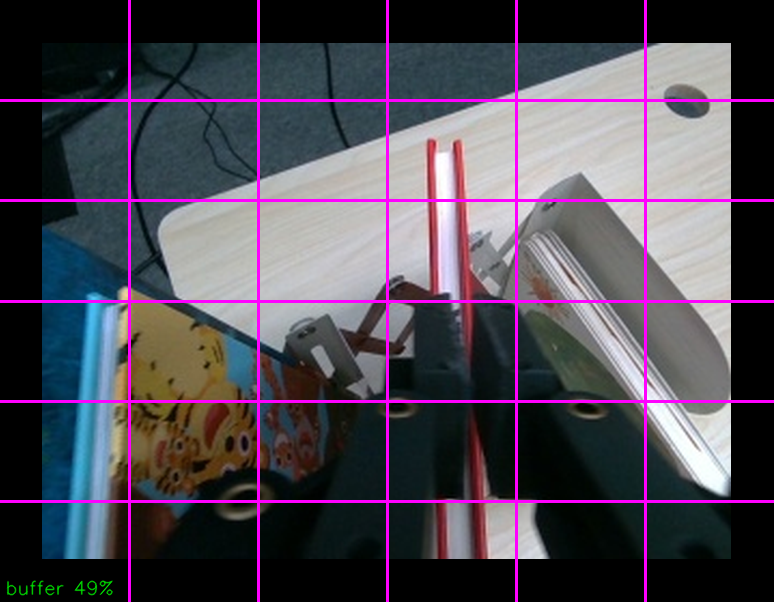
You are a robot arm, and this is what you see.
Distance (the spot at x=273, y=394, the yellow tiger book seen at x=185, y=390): 5.6 centimetres.
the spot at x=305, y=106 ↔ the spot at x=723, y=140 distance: 113.7 centimetres.
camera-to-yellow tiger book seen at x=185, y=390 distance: 13.8 centimetres.
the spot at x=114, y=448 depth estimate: 11.0 centimetres.
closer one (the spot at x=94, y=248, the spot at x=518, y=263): The spot at x=518, y=263.
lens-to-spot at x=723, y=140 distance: 45.7 centimetres.
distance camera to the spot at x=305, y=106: 135.5 centimetres.
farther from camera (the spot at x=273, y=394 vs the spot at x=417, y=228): The spot at x=417, y=228.
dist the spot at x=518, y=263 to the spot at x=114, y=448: 24.9 centimetres.
